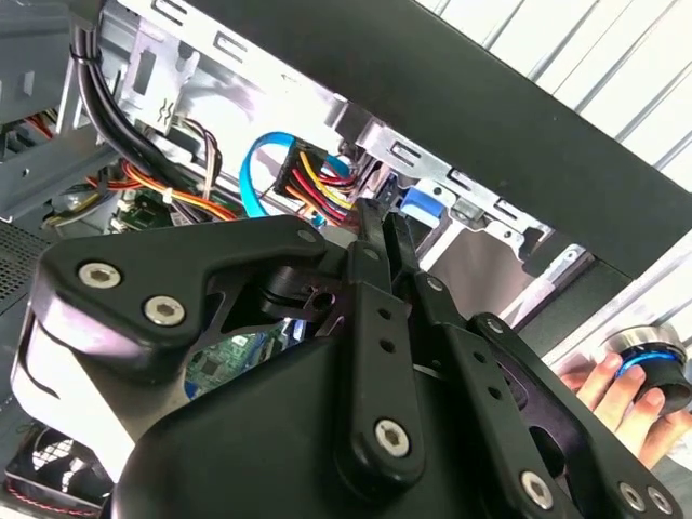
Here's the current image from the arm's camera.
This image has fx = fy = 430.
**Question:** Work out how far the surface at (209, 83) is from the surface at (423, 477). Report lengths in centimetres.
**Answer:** My estimate is 31 centimetres.

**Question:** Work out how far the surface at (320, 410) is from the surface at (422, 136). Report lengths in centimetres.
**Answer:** My estimate is 10 centimetres.

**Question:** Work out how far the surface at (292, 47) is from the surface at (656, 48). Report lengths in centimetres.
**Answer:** My estimate is 27 centimetres.

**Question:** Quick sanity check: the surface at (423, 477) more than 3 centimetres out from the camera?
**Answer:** Yes

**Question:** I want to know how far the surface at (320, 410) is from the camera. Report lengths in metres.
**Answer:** 0.07 metres, roughly.

